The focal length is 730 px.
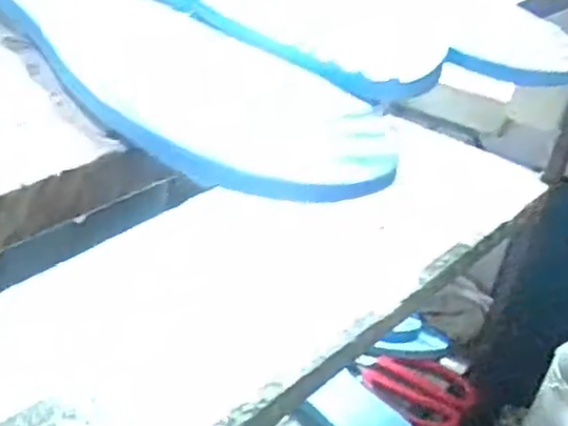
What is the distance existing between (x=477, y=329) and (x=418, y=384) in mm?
108

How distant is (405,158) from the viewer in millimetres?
776

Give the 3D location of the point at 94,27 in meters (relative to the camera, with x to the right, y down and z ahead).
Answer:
(-0.090, -0.088, 0.341)

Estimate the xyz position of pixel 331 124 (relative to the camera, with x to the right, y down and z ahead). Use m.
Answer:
(0.016, -0.031, 0.267)

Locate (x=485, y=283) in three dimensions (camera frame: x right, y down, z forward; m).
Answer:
(0.207, 0.075, 0.807)

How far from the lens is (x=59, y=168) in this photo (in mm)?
222

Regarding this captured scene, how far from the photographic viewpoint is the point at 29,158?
0.733 feet

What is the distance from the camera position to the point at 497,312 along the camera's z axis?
791mm

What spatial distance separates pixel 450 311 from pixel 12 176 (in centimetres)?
66.0

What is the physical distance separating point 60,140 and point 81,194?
2.0cm

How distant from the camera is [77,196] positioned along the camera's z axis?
0.757 ft

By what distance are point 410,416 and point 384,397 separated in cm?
2.9

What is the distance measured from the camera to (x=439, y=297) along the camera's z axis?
815 millimetres

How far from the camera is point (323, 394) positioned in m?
0.680

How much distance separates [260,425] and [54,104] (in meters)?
0.236

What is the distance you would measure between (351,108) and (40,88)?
0.115m

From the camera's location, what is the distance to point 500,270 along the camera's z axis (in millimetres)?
803

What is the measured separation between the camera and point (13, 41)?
0.985 feet
